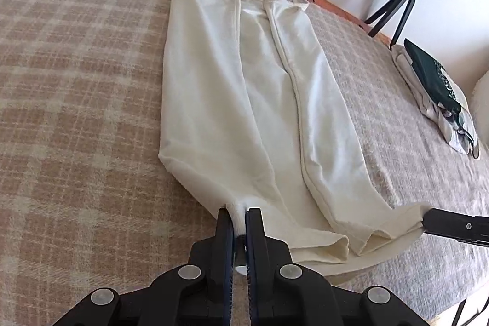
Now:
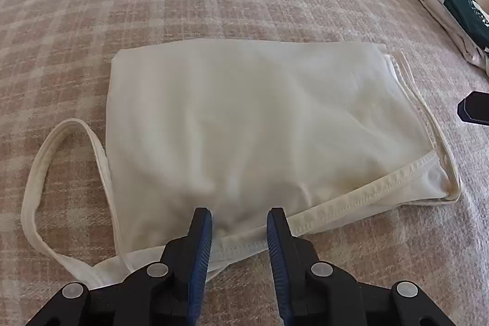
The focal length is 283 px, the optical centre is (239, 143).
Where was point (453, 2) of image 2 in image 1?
[420, 64]
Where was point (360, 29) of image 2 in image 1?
[332, 66]
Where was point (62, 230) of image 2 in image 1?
[98, 125]
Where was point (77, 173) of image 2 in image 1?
[118, 95]
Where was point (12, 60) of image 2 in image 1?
[75, 13]
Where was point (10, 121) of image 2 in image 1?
[71, 51]
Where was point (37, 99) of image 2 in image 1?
[95, 44]
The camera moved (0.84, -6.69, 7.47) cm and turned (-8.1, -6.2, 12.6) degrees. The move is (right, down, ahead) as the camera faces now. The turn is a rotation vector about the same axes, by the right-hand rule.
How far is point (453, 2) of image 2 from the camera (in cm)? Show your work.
Match in image 1: (420, 64)
Lens distortion: too large to triangulate
Depth ≈ 31.4 cm
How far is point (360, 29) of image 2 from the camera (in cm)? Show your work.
Match in image 1: (332, 66)
Lens distortion: too large to triangulate
Depth ≈ 26.9 cm
